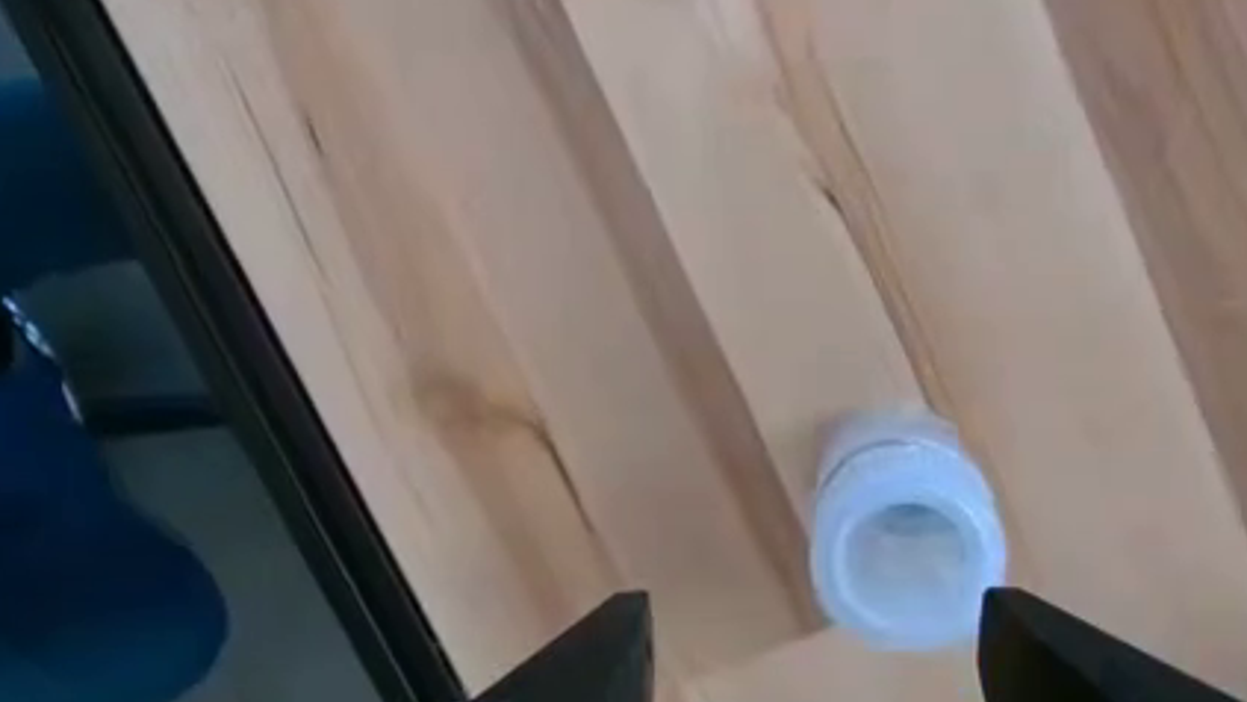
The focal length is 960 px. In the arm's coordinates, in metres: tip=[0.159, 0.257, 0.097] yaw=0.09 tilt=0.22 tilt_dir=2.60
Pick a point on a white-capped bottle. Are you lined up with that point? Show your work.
White-capped bottle: at (903, 535)
Where the gripper would land: (857, 514)
Offset right in the picture ~ 0.007 m
Offset up in the picture ~ -0.003 m
Picture right, in the arm's axes = (cos(yaw), sin(yaw)) = (cos(0.09), sin(0.09)) = (0.996, 0.090)
Picture up, in the arm's axes = (-sin(yaw), cos(yaw)) = (-0.090, 0.996)
Move = offset right * picture right + offset up * picture up = 0.007 * (0.996, 0.090) + (-0.003) * (-0.090, 0.996) = (0.007, -0.002) m
Goal = tip + move = (0.159, 0.257) + (0.007, -0.002) = (0.166, 0.255) m
Distance to move = sqrt(0.007**2 + (-0.002)**2) = 0.007 m
Lined up (within 0.02 m)? 0.007 < 0.02, so yes
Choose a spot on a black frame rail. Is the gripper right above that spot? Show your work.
Black frame rail: at (222, 346)
Where the gripper would land: (857, 514)
Offset right in the picture ~ -0.153 m
Offset up in the picture ~ 0.019 m
Picture right, in the arm's axes = (cos(yaw), sin(yaw)) = (cos(0.09), sin(0.09)) = (0.996, 0.090)
Picture up, in the arm's axes = (-sin(yaw), cos(yaw)) = (-0.090, 0.996)
Move = offset right * picture right + offset up * picture up = -0.153 * (0.996, 0.090) + 0.019 * (-0.090, 0.996) = (-0.154, 0.005) m
Goal = tip + move = (0.159, 0.257) + (-0.154, 0.005) = (0.005, 0.262) m
Distance to move = sqrt((-0.154)**2 + 0.005**2) = 0.154 m
Lined up (within 0.02 m)? 0.154 >= 0.02, so no
